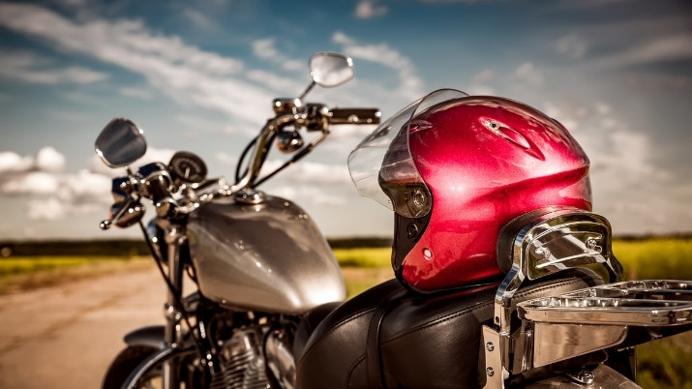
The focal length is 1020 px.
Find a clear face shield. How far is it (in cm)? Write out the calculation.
Pixel: (396, 160)
Edge pixels: (381, 203), (435, 91)
Apparent span = sqrt((435 - 381)^2 + (203 - 91)^2) = 124 px
Real span ≈ 19.7 cm
Depth = focal length * real span / apparent span = 1020 * 19.7 / 124 = 162.0 cm
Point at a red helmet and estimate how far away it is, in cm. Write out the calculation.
Pixel: (465, 182)
Edge pixels: (393, 209), (573, 139)
Apparent span = sqrt((573 - 393)^2 + (209 - 139)^2) = 193 px
Real span ≈ 29.0 cm
Depth = focal length * real span / apparent span = 1020 * 29.0 / 193 = 153.3 cm
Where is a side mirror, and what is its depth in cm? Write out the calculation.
Pixel: (120, 143)
Edge pixels: (99, 156), (140, 130)
Apparent span = sqrt((140 - 99)^2 + (156 - 130)^2) = 49 px
Real span ≈ 10.3 cm
Depth = focal length * real span / apparent span = 1020 * 10.3 / 49 = 214.4 cm
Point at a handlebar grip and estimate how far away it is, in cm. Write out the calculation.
Pixel: (354, 116)
Edge pixels: (329, 116), (381, 115)
Apparent span = sqrt((381 - 329)^2 + (116 - 115)^2) = 52 px
Real span ≈ 11.9 cm
Depth = focal length * real span / apparent span = 1020 * 11.9 / 52 = 233.4 cm
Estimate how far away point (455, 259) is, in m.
1.51
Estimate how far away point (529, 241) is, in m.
1.42
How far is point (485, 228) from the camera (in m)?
1.50
